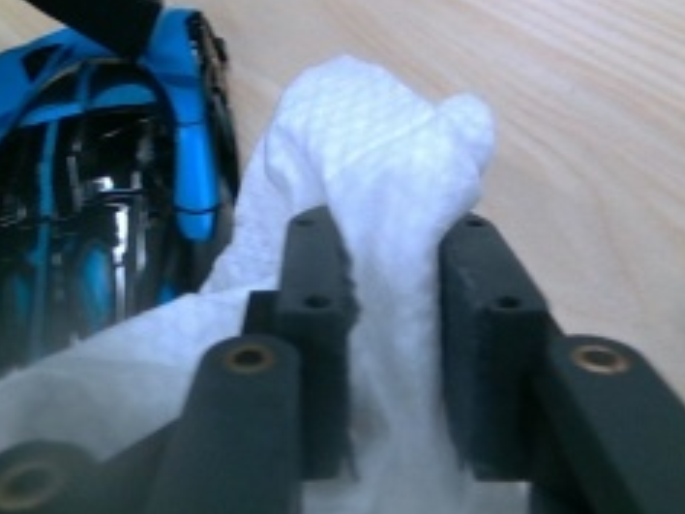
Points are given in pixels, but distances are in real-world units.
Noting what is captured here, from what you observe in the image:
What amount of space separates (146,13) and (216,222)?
0.183ft

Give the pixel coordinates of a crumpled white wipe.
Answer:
(370, 164)

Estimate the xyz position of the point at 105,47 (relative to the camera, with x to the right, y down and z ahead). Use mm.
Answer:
(-60, -53, 154)

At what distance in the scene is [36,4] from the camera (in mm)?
143

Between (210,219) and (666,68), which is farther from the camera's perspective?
(666,68)

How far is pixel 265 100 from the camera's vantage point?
176 millimetres

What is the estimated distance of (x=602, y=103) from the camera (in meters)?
0.160

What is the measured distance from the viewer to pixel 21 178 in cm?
12.5

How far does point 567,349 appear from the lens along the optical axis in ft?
0.224

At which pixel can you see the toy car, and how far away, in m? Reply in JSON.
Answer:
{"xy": [76, 204], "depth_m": 0.121}

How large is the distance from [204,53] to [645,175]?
11.1cm

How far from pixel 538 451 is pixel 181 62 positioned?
0.122 metres

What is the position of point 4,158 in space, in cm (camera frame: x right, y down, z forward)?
(-7.2, -2.1, 13.2)

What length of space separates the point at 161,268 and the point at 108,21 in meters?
0.069

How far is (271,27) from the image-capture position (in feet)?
0.631

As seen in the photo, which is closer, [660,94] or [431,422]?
[431,422]

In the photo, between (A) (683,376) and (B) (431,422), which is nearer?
(B) (431,422)

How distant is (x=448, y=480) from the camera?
0.280 ft

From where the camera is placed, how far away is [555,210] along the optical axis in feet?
0.477
